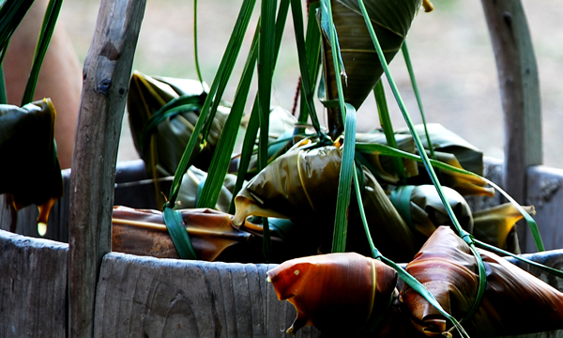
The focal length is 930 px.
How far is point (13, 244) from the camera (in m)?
0.490
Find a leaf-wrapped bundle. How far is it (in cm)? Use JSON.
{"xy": [318, 199], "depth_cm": 52.2}
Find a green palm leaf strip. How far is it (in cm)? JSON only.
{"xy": [493, 184], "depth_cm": 53.9}
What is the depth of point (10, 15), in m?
0.510
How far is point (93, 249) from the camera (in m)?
0.459
